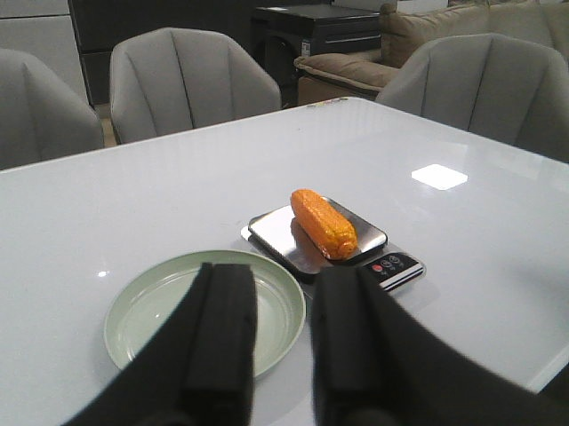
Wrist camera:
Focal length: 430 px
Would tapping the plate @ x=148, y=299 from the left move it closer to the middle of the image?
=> yes
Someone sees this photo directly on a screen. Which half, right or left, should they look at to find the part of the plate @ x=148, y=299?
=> left
